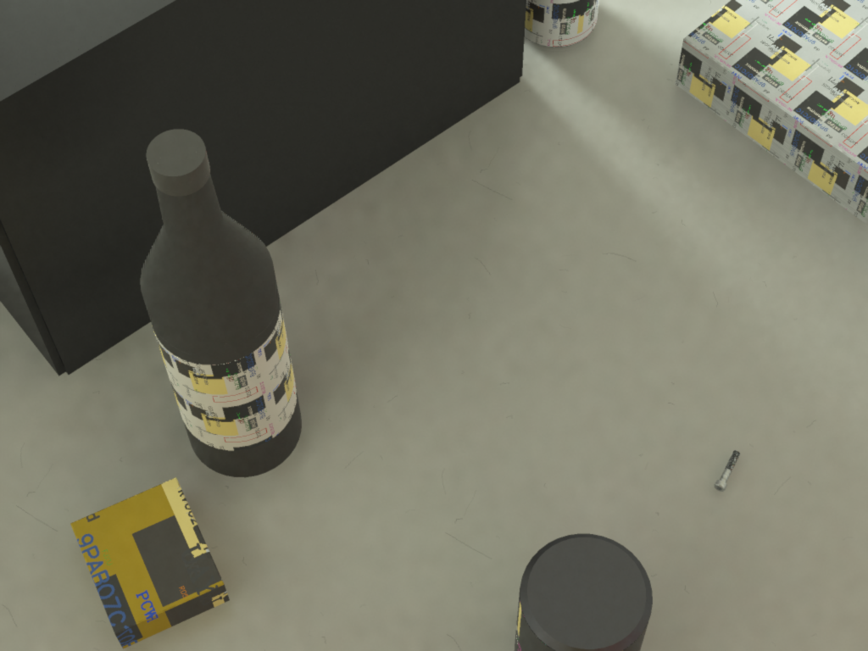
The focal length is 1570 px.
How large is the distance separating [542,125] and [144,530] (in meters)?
0.430

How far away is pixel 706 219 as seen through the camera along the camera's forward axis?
113.3cm

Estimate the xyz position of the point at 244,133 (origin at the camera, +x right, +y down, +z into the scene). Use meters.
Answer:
(-0.122, -0.124, 1.013)

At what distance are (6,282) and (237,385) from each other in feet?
0.636

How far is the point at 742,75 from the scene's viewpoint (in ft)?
3.715

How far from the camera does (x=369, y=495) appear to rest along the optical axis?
102.4 cm

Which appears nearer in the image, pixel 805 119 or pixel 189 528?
pixel 189 528

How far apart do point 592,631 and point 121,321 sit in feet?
1.327

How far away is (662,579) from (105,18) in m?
0.480

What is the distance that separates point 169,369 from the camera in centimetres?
93.6

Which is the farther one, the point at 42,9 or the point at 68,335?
the point at 68,335

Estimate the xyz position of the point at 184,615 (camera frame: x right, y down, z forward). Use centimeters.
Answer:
(-15.5, 18.0, 97.4)

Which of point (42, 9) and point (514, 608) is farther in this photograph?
point (514, 608)

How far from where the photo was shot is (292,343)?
1.084m

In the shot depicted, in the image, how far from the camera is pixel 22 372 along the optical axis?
1.075 meters

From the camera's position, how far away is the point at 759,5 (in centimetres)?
116.7

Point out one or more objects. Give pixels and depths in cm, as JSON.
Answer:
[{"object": "bolt", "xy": [726, 472], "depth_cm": 102.2}, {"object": "box", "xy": [149, 563], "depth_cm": 97.1}]

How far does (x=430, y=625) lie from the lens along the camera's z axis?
38.49 inches
